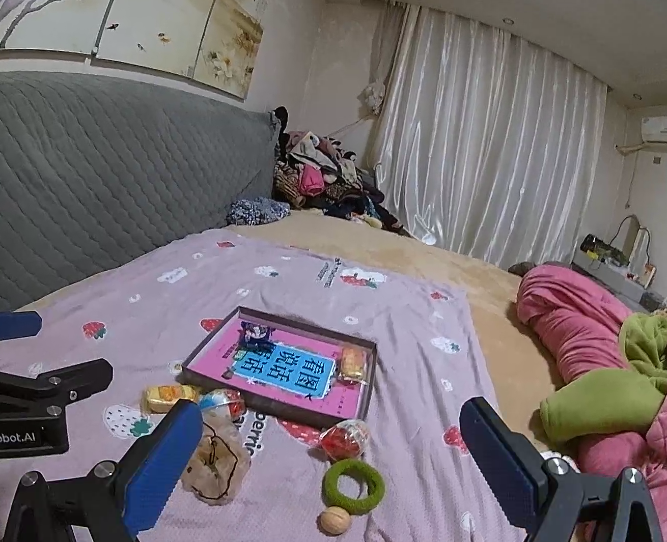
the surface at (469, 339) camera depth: 74.5 centimeters
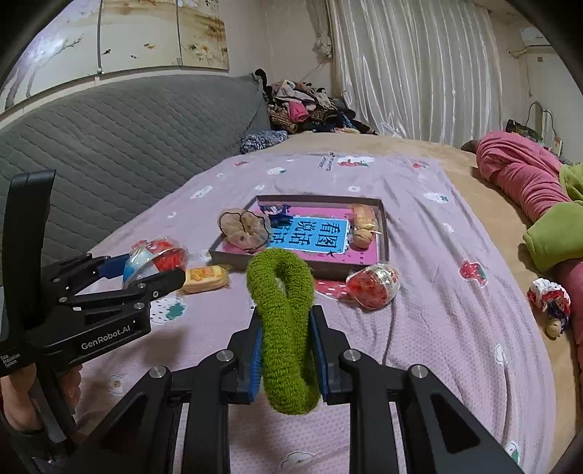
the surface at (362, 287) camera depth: 26.8 centimeters
